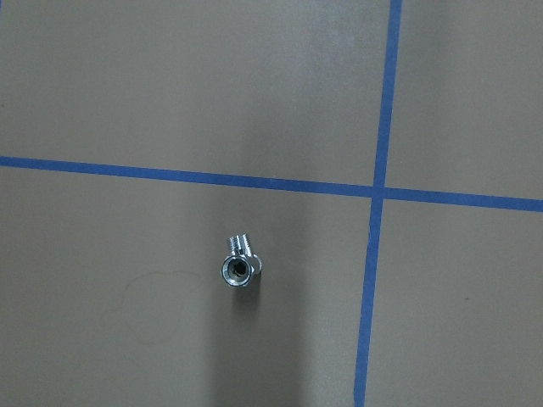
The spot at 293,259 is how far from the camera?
353 mm

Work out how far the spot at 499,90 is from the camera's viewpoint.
330 mm

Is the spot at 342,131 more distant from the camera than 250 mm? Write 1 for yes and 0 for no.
1

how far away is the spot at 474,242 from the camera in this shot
331 mm

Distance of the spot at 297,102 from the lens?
355 mm

